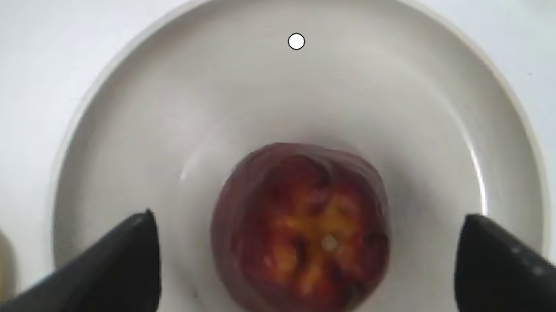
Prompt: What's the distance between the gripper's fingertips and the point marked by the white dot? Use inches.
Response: 6 inches

